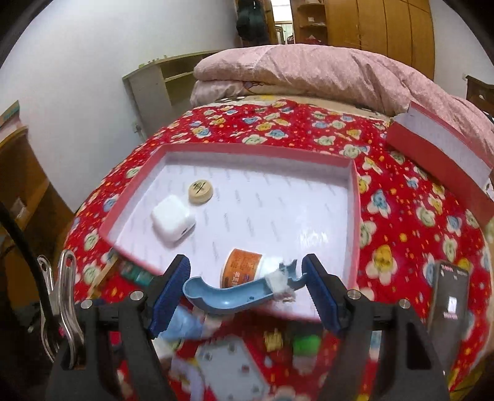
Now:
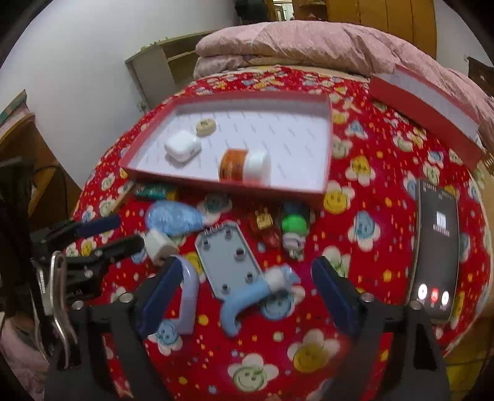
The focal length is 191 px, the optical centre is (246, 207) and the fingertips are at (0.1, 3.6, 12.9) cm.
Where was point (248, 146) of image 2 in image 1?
[253, 227]
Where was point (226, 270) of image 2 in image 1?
[231, 383]
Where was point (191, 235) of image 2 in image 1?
[190, 341]
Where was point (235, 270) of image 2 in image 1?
[240, 383]
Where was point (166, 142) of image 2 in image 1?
[154, 210]
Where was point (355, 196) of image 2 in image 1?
[374, 300]
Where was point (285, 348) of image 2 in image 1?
out of view
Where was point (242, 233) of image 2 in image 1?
[248, 349]
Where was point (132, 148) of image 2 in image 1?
[117, 205]
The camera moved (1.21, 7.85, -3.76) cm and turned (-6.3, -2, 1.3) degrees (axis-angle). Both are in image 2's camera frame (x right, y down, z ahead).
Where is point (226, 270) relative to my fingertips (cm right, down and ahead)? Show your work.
In image 1: (231, 383)
Lens distortion: too large to triangulate
Depth by eye ≈ 16.1 cm
Right of the camera ≈ -1.8 cm
Down from the camera ≈ 5.6 cm
From the fingertips = (right, down, depth) - fingertips = (-1.8, 5.6, 16.1) - (0.1, 3.6, 12.9) = (-1.9, 2.0, 3.2) cm
Between the fingers? no
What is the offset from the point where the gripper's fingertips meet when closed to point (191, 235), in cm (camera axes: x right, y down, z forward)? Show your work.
In image 1: (190, 341)
Lens distortion: too large to triangulate
Depth by eye ≈ 18.8 cm
Right of the camera ≈ -5.6 cm
Down from the camera ≈ 2.9 cm
From the fingertips = (right, down, depth) - fingertips = (-5.6, 2.9, 18.8) - (0.1, 3.6, 12.9) = (-5.7, -0.7, 5.9) cm
Between the fingers? no
